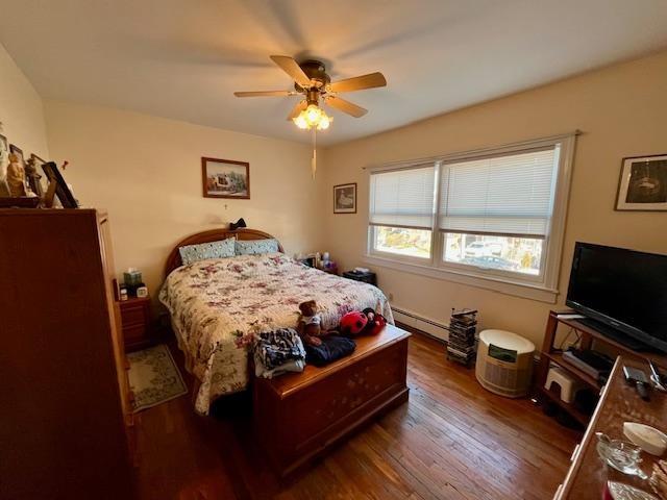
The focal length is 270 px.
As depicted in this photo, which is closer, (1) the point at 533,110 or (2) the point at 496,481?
(2) the point at 496,481

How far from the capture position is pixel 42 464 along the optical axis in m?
1.02

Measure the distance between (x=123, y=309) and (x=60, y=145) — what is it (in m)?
1.72

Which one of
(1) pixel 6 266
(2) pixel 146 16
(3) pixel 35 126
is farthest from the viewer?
(3) pixel 35 126

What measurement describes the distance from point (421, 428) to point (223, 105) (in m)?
3.30

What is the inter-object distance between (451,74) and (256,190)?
2.78 metres

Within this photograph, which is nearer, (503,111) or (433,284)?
(503,111)

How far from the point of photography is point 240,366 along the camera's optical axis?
170cm

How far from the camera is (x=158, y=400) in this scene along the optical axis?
6.95 feet

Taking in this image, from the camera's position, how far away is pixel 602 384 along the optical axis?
1650mm

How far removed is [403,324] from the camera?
3.52m

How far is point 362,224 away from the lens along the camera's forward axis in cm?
402

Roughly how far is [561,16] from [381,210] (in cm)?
249

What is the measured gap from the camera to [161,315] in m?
3.21

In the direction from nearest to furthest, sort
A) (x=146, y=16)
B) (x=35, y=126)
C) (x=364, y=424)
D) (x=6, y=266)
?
(x=6, y=266), (x=146, y=16), (x=364, y=424), (x=35, y=126)

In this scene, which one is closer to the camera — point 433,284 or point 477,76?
point 477,76

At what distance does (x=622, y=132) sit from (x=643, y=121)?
0.11 m

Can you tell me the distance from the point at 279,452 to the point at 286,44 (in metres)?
2.43

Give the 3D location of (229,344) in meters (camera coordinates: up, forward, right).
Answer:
(-0.59, 1.68, -0.65)

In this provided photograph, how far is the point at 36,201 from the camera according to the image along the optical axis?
1049 mm

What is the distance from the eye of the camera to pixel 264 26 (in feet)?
4.94

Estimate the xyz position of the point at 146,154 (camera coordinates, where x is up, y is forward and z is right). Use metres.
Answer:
(1.08, 3.03, -2.12)

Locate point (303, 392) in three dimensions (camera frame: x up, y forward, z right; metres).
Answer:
(-0.83, 1.56, -0.17)
